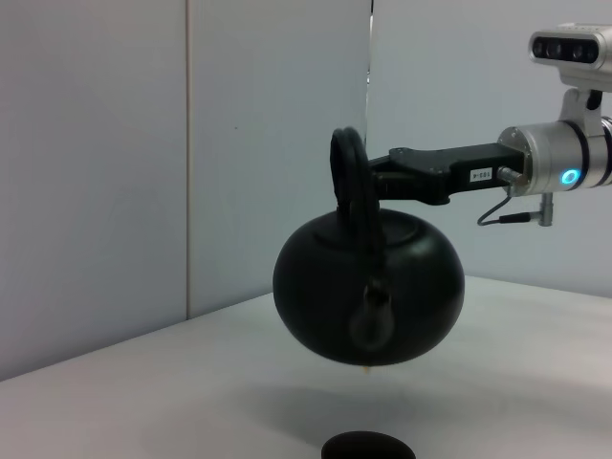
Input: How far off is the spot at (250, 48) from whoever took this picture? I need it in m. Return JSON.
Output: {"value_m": 0.669}
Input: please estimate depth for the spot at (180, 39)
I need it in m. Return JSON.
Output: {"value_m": 0.579}
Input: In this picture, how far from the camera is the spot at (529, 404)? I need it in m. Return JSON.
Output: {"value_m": 0.449}
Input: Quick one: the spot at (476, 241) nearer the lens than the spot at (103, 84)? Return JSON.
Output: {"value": false}
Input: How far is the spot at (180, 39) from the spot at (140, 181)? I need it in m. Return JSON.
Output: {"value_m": 0.147}
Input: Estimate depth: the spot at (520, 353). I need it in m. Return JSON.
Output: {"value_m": 0.559}
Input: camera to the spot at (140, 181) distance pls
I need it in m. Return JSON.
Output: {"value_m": 0.559}
